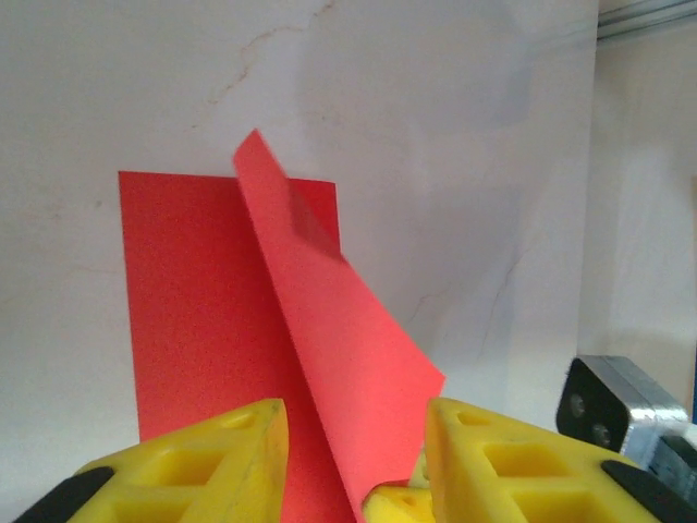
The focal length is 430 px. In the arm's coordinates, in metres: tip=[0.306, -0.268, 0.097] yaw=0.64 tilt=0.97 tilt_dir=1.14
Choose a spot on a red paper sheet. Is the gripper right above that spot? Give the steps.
Red paper sheet: pixel (196, 304)
Spot straight below the gripper: (169, 362)
Error right in the picture ≈ 0.011 m
Error up in the picture ≈ 0.018 m
Picture right, in the arm's axes = (cos(yaw), sin(yaw)) = (cos(0.64), sin(0.64)) = (0.802, 0.597)
Picture up, in the arm's axes = (-sin(yaw), cos(yaw)) = (-0.597, 0.802)
Move = error right × picture right + error up × picture up = 0.011 × (0.802, 0.597) + 0.018 × (-0.597, 0.802) = (-0.002, 0.021) m
Target = tip + move = (0.306, -0.268) + (-0.002, 0.021) = (0.304, -0.247) m
Distance to move = √((-0.002)² + 0.021²) = 0.021 m
Lined up (within 0.02 m)? 0.021 ≥ 0.02, so no
